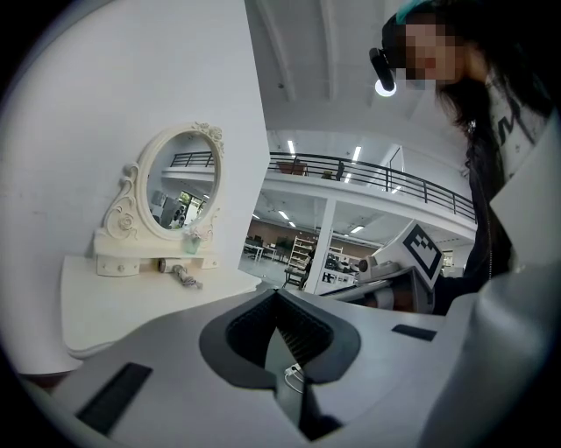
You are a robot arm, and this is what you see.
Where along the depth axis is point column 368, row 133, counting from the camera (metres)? 3.355 metres
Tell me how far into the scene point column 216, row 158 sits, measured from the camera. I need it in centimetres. 78.4 centimetres
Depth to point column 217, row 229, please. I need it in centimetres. 94.6 centimetres
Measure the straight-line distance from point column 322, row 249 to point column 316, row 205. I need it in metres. 1.485 metres
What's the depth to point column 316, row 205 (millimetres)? 3743 millimetres
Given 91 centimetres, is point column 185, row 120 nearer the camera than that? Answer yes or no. yes
